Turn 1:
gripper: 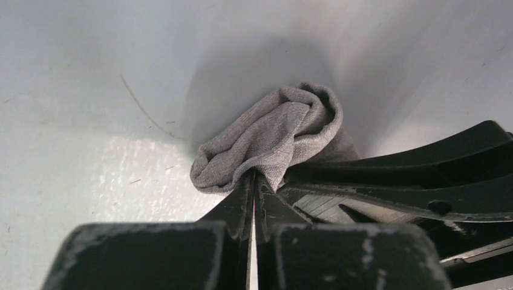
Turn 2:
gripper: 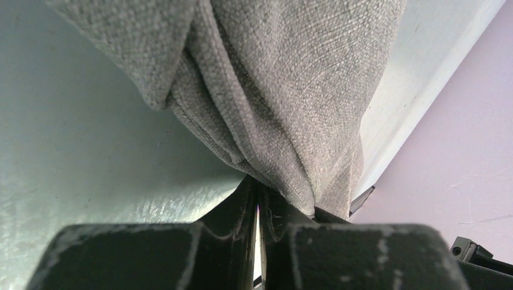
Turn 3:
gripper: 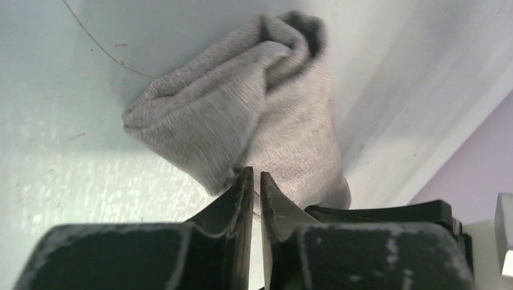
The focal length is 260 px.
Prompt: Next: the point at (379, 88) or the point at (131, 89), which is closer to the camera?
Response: The point at (131, 89).

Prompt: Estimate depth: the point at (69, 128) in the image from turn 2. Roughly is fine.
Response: 6 cm or so.

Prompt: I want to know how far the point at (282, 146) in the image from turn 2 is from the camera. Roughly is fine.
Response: 10 cm.

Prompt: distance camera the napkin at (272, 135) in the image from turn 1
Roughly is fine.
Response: Around 13 cm.

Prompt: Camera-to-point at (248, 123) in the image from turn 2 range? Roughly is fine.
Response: The point at (248, 123) in the image from turn 2 sits about 8 cm away.

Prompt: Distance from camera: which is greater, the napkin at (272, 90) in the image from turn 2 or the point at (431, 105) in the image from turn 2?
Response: The point at (431, 105) in the image from turn 2 is the farther one.

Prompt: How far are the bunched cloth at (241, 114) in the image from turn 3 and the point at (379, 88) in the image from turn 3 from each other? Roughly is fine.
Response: I'd say 17 cm.

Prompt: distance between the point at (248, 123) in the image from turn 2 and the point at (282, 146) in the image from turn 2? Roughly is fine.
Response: 2 cm or so.

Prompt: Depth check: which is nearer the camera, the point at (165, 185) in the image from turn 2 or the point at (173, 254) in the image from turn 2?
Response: The point at (173, 254) in the image from turn 2 is closer.

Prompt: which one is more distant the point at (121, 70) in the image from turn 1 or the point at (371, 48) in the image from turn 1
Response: That would be the point at (371, 48) in the image from turn 1.

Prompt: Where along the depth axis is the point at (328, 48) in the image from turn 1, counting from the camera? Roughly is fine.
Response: Somewhere near 13 cm.

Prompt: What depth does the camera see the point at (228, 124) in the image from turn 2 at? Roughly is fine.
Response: I'd say 8 cm.

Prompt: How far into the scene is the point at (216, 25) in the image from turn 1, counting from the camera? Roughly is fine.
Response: 10 cm, roughly.

